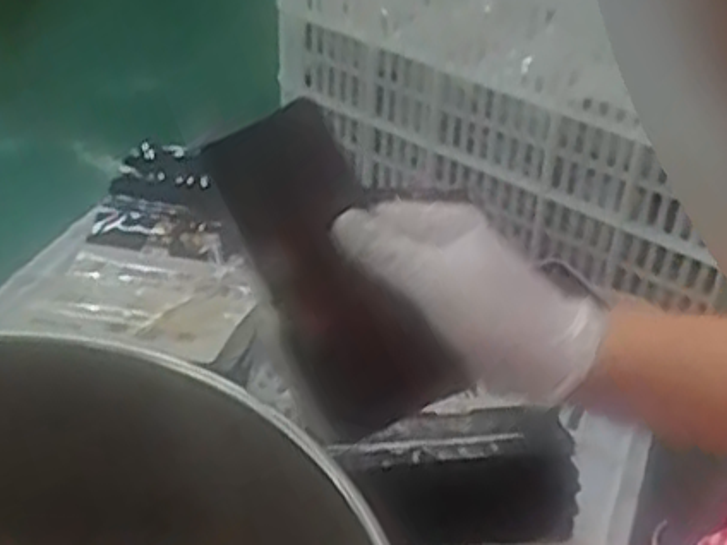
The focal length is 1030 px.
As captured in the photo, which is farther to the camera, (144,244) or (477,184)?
(477,184)

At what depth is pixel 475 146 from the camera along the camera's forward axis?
105.1 cm

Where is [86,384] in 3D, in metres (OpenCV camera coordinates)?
(-0.214, 0.087, 0.790)

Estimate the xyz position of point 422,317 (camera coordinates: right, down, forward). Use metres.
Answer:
(0.028, 0.021, 0.487)

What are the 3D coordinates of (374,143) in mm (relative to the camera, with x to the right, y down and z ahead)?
(12, -138, 1100)

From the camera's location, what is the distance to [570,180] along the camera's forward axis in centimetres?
99.2

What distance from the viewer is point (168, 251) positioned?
932mm

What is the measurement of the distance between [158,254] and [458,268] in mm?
501

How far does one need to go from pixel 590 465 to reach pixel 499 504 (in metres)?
0.13

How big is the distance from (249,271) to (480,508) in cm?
32.8

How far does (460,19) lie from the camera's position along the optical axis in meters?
1.03

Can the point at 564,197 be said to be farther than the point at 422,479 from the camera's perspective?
Yes

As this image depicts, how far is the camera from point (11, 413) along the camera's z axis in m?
0.76

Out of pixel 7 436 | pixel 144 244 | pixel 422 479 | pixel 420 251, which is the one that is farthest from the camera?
pixel 144 244

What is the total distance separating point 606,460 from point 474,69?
1.360 feet

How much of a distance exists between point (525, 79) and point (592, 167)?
0.10 metres

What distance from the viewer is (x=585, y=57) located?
3.097 ft

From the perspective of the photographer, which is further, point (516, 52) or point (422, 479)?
point (516, 52)

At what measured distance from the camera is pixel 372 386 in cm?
49.9

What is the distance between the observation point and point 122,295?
35.24 inches

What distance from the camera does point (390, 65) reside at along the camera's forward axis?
3.546ft

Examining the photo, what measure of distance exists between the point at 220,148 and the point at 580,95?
1.905ft

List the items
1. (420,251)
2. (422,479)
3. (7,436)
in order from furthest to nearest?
(7,436) → (422,479) → (420,251)
